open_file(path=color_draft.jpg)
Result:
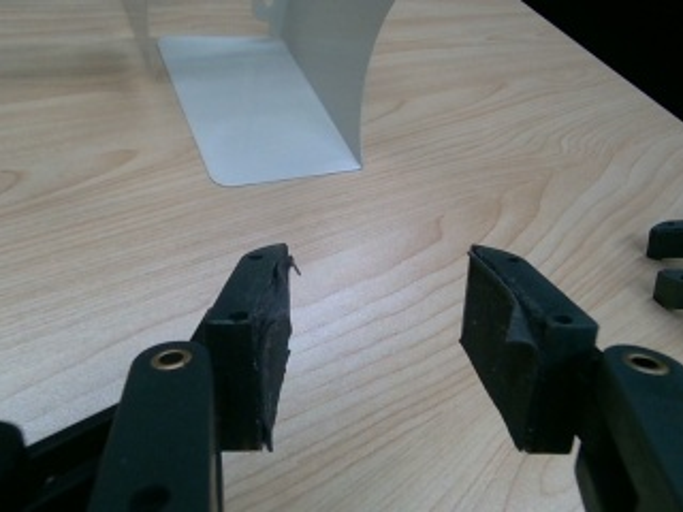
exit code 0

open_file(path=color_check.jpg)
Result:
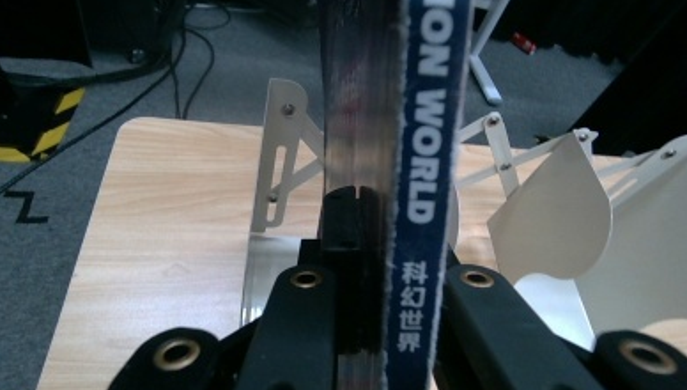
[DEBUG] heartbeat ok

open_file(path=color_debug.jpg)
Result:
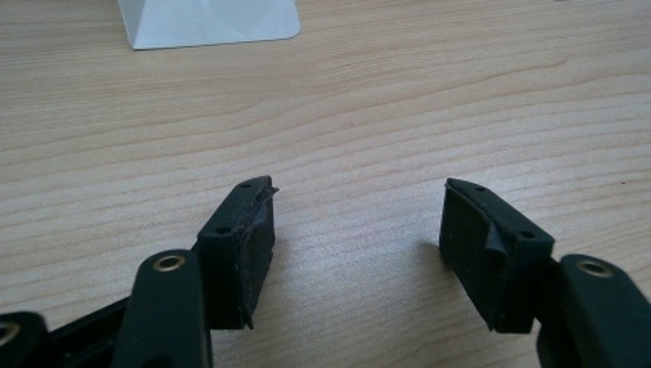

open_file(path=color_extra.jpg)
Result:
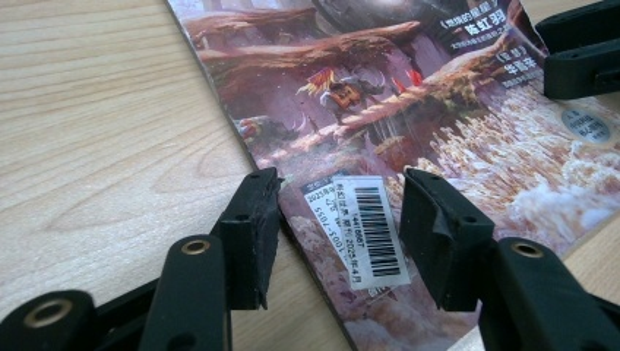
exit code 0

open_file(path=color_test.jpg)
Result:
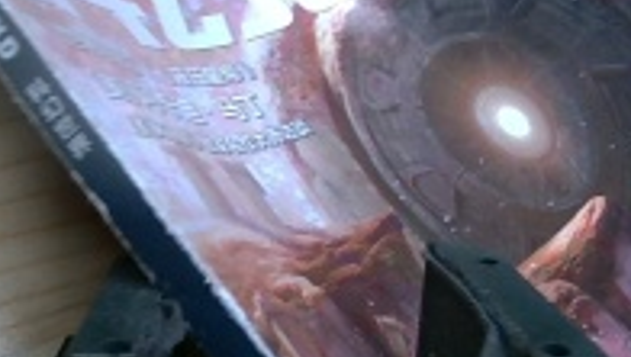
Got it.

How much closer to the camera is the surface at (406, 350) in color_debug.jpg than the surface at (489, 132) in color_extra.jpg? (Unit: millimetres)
56
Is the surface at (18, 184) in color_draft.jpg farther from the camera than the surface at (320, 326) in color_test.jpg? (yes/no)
yes
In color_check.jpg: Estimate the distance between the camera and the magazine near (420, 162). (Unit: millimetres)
49
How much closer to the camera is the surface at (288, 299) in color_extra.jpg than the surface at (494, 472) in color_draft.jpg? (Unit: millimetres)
75
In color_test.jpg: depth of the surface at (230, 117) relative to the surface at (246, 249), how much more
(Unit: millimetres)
25
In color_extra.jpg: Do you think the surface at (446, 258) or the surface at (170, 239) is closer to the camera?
surface at (446, 258)
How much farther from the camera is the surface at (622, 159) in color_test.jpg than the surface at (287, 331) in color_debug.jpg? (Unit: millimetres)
89
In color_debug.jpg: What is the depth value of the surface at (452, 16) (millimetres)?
191
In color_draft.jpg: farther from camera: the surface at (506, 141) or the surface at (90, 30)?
surface at (506, 141)
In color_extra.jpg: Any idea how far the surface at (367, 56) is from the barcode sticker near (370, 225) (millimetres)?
91
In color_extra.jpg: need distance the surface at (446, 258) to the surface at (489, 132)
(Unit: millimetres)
99
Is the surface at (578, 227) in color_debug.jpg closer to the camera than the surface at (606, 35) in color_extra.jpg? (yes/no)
yes
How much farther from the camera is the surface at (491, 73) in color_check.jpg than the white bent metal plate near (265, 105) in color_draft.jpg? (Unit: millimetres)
1685
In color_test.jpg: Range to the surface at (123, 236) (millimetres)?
85
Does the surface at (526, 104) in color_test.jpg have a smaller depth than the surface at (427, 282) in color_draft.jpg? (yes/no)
yes
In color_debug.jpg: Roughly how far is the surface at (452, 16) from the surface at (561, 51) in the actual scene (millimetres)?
60
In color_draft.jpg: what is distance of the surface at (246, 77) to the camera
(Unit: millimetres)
289
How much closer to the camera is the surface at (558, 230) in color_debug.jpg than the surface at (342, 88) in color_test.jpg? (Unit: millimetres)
43
